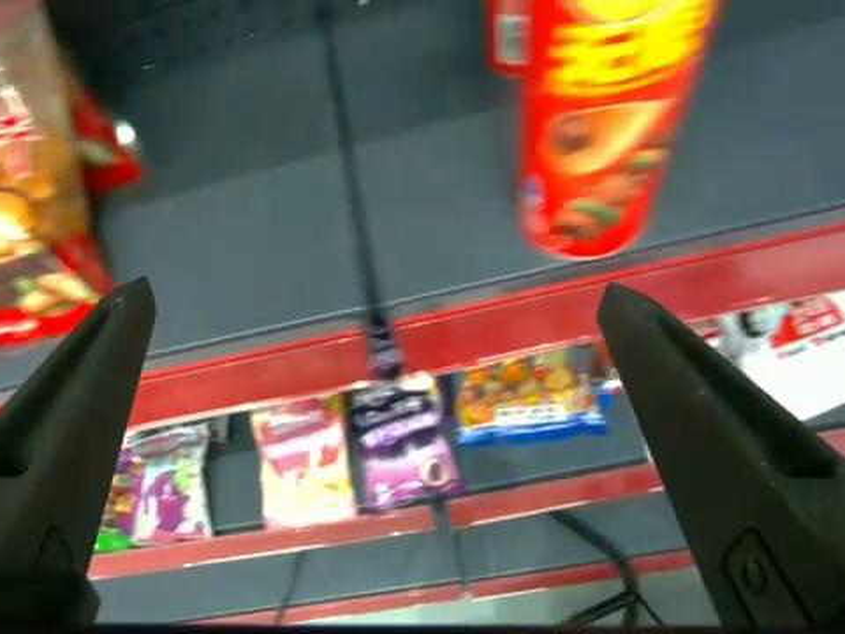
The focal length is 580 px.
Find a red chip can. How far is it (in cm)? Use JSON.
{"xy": [617, 50], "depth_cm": 20.3}
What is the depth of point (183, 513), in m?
0.706
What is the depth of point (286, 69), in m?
0.455
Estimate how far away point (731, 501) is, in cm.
8.5
